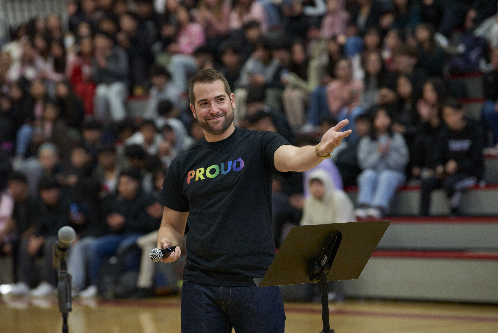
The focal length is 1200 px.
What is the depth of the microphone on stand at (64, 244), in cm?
699.6
